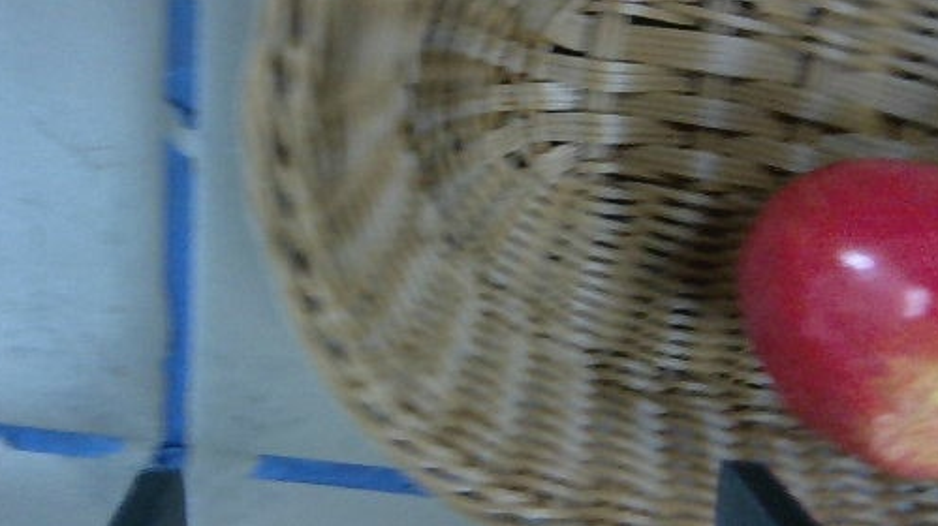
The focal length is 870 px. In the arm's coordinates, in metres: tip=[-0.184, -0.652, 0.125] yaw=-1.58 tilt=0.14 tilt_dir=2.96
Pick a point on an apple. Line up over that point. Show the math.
Apple: pixel (859, 256)
Where the gripper would land: (431, 296)
Error right in the image ≈ 0.102 m
Error up in the image ≈ 0.025 m
Image right, in the arm's axes = (cos(yaw), sin(yaw)) = (cos(-1.58), sin(-1.58)) = (-0.009, -1.000)
Image up, in the arm's axes = (-sin(yaw), cos(yaw)) = (1.000, -0.009)
Move = error right × image right + error up × image up = 0.102 × (-0.009, -1.000) + 0.025 × (1.000, -0.009) = (0.024, -0.102) m
Target = tip + move = (-0.184, -0.652) + (0.024, -0.102) = (-0.160, -0.754) m
Length of the move = √(0.024² + (-0.102)²) = 0.105 m
Lined up already (within 0.02 m)? 0.105 ≥ 0.02, so no
